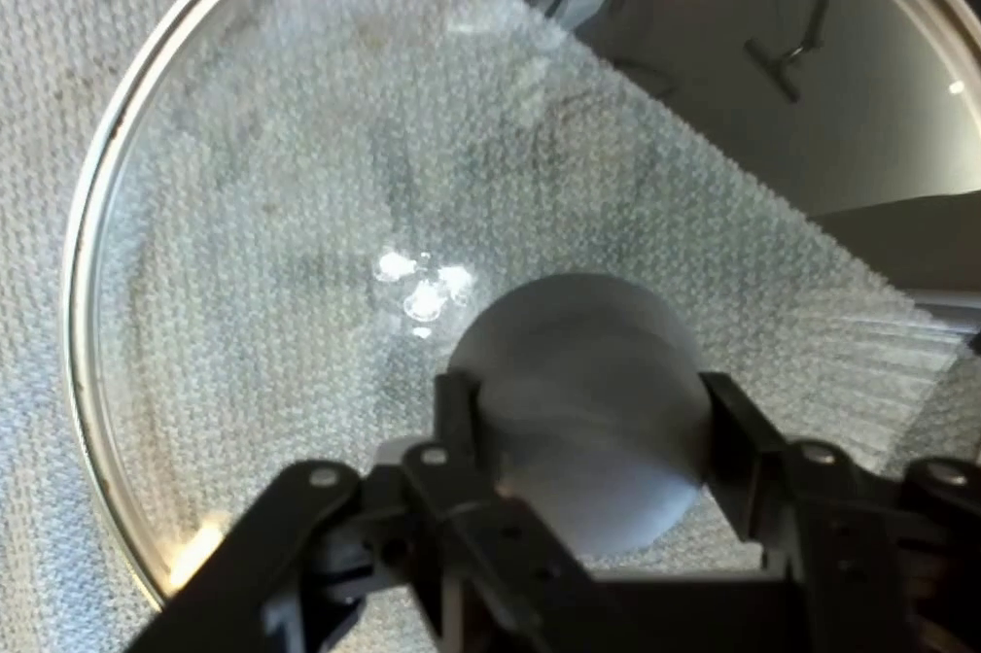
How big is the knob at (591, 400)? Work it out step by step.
Physical span: about 6.4 cm
Endpoints: (540, 278), (651, 542)
Span in pixels = sqrt((651 - 540)^2 + (542 - 278)^2) = 286 px
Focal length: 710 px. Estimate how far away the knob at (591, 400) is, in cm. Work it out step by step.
Depth = focal length * physical span / span in pixels = 710 * 6.4 / 286 = 15.9 cm
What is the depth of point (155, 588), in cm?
20.9
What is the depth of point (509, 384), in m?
0.150
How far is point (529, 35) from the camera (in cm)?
19.1
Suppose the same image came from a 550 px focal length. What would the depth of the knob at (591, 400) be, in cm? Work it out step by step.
Depth = focal length * physical span / span in pixels = 550 * 6.4 / 286 = 12.3 cm
